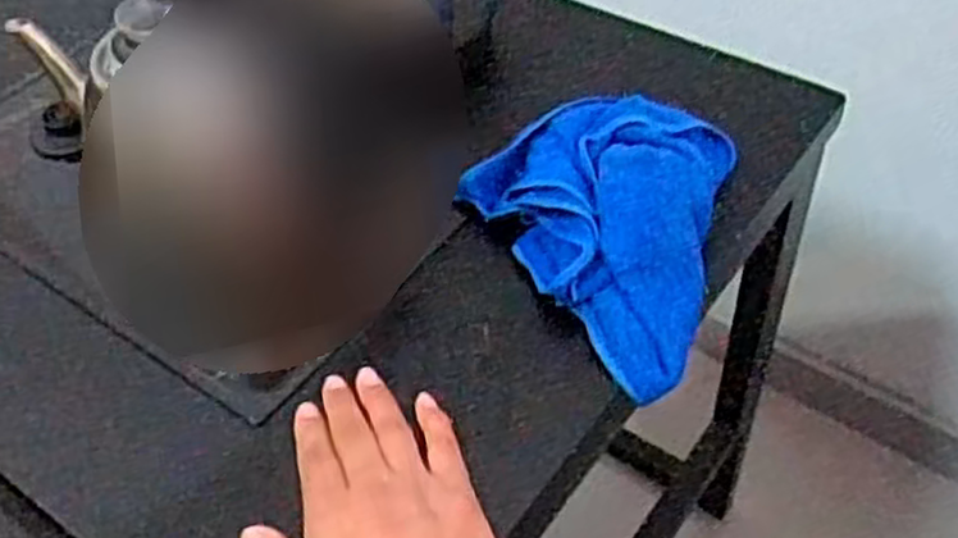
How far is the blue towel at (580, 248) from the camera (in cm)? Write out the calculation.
Opposite edges: (480, 161), (677, 385)
Real size ≈ 17.7 cm
Apparent size = √((677 - 480)² + (385 - 161)²) = 298 px
Focal length ≈ 990 px
Distance from the camera = focal length × real size / apparent size = 990 × 17.7 / 298 = 58.8 cm
